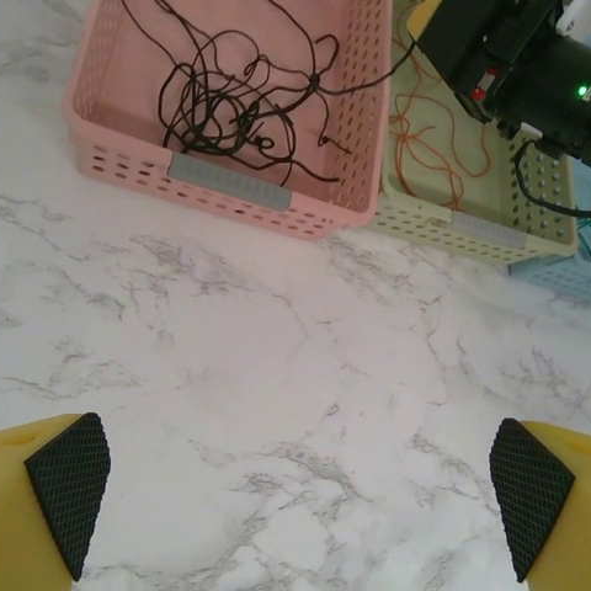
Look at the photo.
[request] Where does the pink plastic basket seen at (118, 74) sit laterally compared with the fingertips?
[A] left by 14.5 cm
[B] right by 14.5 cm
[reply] A
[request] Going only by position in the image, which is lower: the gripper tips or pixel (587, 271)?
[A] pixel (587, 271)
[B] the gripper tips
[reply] B
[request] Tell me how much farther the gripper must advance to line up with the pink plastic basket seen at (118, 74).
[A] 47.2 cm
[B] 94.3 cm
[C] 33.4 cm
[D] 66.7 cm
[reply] C
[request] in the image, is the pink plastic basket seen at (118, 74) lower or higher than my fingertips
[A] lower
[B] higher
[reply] B
